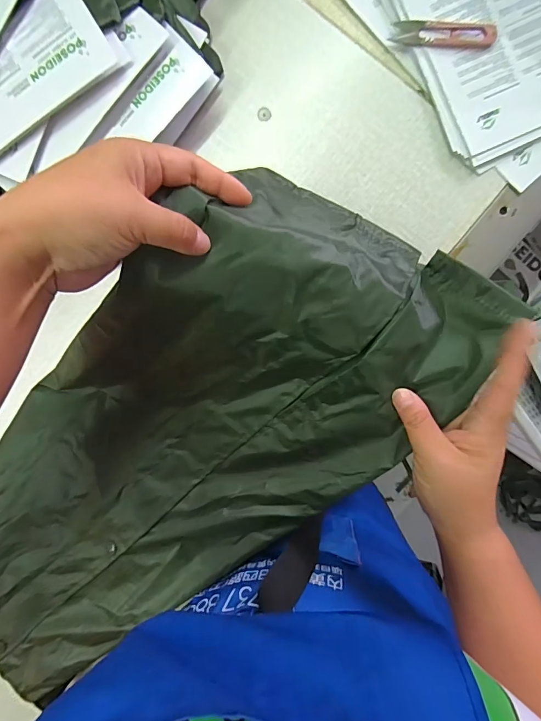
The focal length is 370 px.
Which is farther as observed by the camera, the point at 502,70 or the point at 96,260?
the point at 502,70

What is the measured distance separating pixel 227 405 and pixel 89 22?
361mm

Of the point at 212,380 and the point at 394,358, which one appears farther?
the point at 212,380

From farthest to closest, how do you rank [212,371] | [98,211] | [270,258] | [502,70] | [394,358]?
[502,70]
[212,371]
[394,358]
[270,258]
[98,211]

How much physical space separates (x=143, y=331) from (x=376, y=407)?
0.184 m

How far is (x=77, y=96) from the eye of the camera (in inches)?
13.50

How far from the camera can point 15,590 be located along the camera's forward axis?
36.4cm

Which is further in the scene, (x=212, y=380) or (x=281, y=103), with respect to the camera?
(x=281, y=103)

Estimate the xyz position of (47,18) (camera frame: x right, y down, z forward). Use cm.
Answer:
(-20.2, -30.9, 33.7)

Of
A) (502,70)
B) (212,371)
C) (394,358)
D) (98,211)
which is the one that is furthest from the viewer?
(502,70)

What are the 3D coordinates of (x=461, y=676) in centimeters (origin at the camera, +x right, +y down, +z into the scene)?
(8.6, 14.3, 16.8)

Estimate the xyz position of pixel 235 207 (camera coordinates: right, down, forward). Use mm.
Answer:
(-23, -101, 245)

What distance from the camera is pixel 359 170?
1.289 feet

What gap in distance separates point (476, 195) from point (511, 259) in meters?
0.923

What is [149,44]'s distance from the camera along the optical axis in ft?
1.127

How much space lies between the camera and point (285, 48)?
39.1 centimetres

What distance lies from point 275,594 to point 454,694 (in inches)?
6.53

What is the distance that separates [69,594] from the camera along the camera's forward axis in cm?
36.3

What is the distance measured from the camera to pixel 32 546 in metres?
0.358

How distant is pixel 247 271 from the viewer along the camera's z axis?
24.4cm

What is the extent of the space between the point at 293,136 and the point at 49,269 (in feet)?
1.024

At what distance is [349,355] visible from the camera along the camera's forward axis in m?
0.272

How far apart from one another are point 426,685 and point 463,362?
0.191 meters
